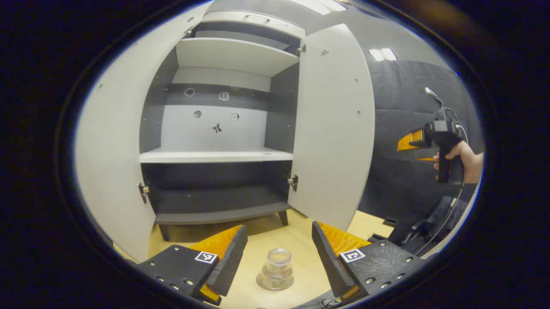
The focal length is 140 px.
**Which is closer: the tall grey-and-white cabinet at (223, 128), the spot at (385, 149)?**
The tall grey-and-white cabinet at (223, 128).

